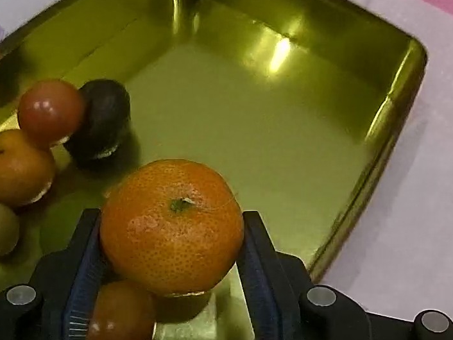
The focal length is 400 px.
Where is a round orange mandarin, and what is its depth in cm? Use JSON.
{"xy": [171, 226], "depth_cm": 9.7}
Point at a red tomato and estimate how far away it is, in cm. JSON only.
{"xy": [121, 323], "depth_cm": 12.5}
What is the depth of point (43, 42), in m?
0.209
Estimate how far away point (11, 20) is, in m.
0.273
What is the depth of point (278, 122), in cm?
20.6
